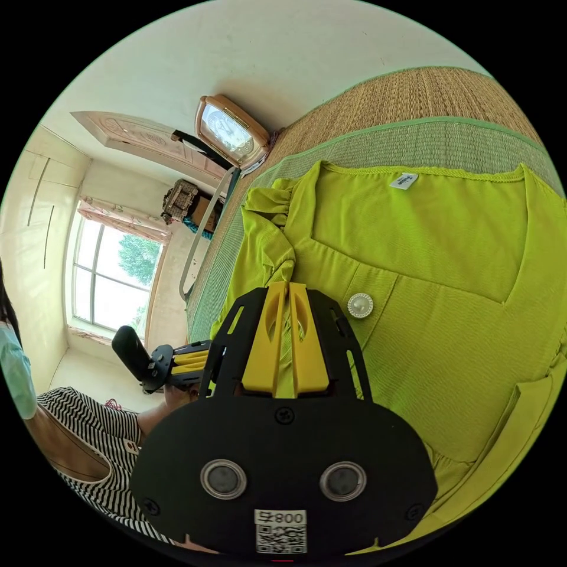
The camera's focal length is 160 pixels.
more distant of point 199,282 / point 163,234:
point 163,234
est. distance point 199,282 to point 140,334:
273.4 centimetres
point 163,234 / point 218,155 distance:
221.8 centimetres
depth to point 222,181:
80.3 centimetres
camera distance difference point 140,334 vs point 218,155:
150.5 centimetres
line length point 141,244 to point 373,417:
327.0 centimetres
